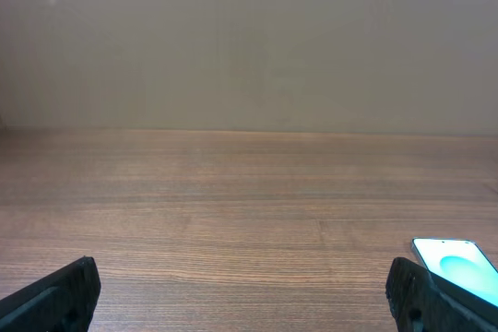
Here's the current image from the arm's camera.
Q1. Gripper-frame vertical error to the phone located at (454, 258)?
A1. down 15.6 cm

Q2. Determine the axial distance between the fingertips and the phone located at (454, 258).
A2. about 17.2 cm

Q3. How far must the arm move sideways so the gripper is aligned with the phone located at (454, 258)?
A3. right 22.3 cm

